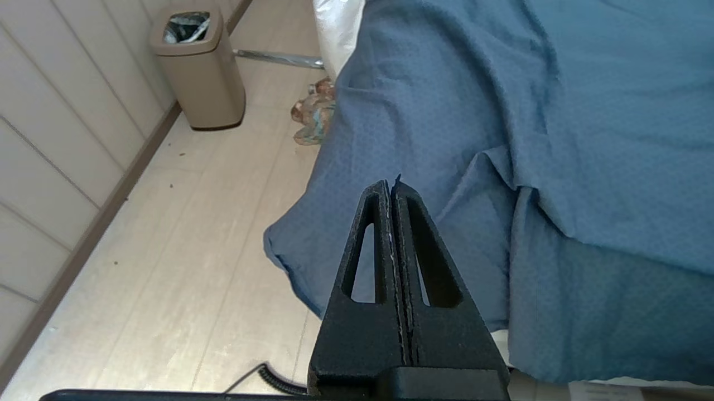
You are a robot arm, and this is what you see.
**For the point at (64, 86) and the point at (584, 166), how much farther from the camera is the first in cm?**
59.3cm

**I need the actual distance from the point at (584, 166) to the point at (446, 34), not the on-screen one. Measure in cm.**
19.5cm

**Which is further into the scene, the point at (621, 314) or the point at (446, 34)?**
the point at (446, 34)

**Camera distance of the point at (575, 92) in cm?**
34.7cm

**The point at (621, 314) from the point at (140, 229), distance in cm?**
117.1cm

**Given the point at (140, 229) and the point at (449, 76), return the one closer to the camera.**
the point at (449, 76)

